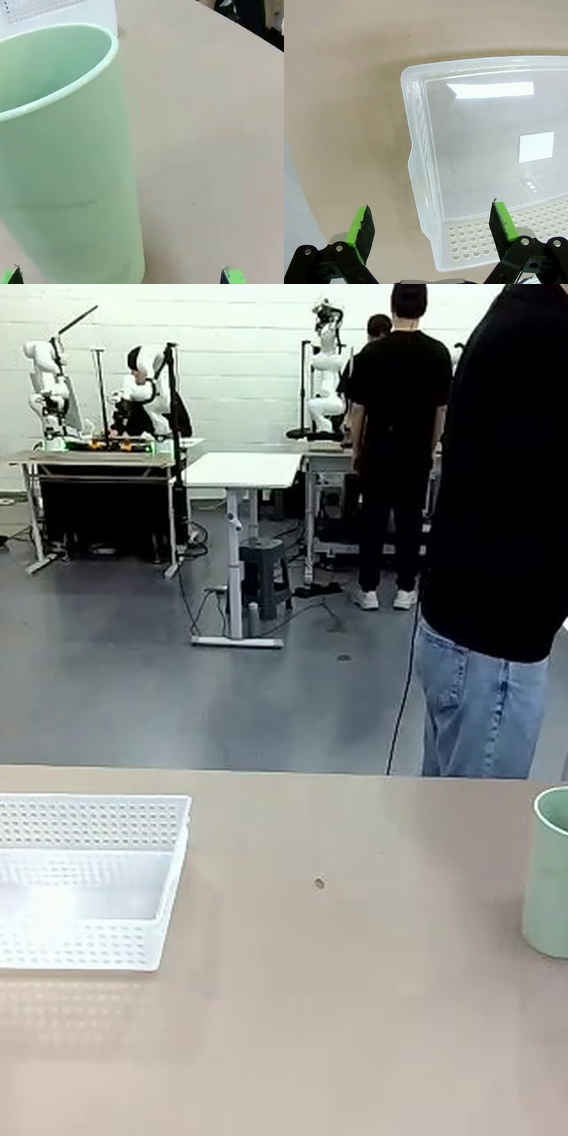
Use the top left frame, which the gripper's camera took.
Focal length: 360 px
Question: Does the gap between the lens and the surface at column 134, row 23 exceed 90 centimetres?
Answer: No.

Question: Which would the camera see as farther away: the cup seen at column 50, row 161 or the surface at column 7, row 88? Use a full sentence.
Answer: Comparing the cup seen at column 50, row 161 with the surface at column 7, row 88, the object at greater depth is the surface at column 7, row 88.

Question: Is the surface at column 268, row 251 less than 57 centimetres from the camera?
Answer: Yes.

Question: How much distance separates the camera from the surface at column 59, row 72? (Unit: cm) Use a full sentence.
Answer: Seen from the camera, the surface at column 59, row 72 lies at a depth of 18 centimetres.

